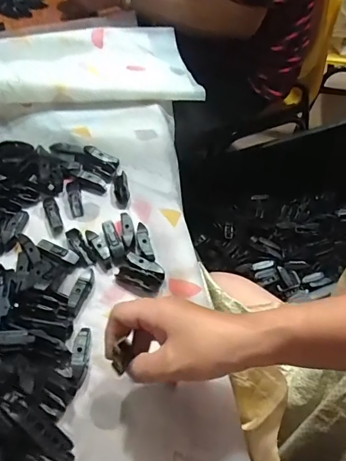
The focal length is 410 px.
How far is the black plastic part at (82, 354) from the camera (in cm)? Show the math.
Endpoints: (86, 327), (79, 387)
Real size ~ 5.9 cm
Apparent size = sqrt((86 - 79)**2 + (387 - 327)**2) = 60 px
Distance = focal length * real size / apparent size = 410 * 5.9 / 60 = 40.3 cm
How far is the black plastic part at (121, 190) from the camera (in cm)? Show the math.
Endpoints: (118, 174), (124, 208)
Real size ~ 4.5 cm
Apparent size = sqrt((124 - 118)**2 + (208 - 174)**2) = 35 px
Distance = focal length * real size / apparent size = 410 * 4.5 / 35 = 52.7 cm
